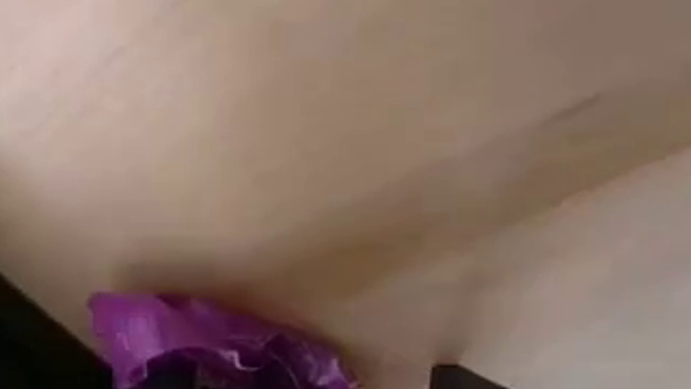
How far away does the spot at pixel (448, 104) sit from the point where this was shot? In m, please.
0.083
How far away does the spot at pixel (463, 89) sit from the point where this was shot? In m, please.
0.082
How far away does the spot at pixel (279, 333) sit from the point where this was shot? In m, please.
0.105
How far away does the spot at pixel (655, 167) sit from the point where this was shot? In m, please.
0.085
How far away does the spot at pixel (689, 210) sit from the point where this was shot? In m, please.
0.087
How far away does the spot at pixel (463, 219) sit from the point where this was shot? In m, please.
0.092
